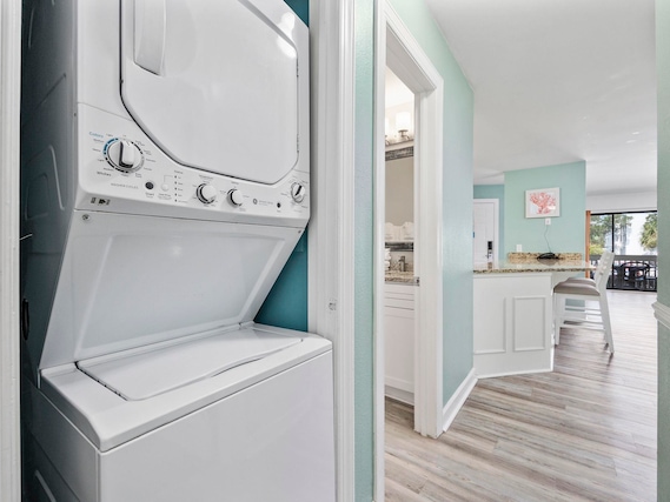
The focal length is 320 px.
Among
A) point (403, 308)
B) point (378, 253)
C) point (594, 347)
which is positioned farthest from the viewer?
point (594, 347)

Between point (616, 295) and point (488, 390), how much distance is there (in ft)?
24.3

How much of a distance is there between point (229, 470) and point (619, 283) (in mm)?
11165

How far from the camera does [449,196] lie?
2.23 m

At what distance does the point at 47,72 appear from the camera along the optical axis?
59 centimetres

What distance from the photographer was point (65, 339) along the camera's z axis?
65 centimetres

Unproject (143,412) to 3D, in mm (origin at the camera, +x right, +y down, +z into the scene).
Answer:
(-301, 253, 513)

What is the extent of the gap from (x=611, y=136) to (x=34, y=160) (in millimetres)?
5253

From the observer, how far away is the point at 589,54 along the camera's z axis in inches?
88.2

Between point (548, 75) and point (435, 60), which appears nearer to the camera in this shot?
point (435, 60)

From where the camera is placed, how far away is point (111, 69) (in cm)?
54

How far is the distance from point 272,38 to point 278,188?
389mm

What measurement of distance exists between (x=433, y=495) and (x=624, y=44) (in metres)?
3.01

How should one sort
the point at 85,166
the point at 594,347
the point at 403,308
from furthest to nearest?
the point at 594,347
the point at 403,308
the point at 85,166

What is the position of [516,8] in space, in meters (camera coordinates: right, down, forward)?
(1.04, -1.39, 1.82)

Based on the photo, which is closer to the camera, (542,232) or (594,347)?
(594,347)

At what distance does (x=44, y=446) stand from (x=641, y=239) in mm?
11644

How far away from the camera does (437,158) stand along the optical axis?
198 cm

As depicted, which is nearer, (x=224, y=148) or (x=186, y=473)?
(x=186, y=473)

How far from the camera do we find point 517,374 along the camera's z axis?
2.83 metres

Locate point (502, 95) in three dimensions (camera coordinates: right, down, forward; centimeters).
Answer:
(153, -142, 289)

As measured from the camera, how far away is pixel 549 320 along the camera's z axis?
284 centimetres

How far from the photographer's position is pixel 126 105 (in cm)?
56
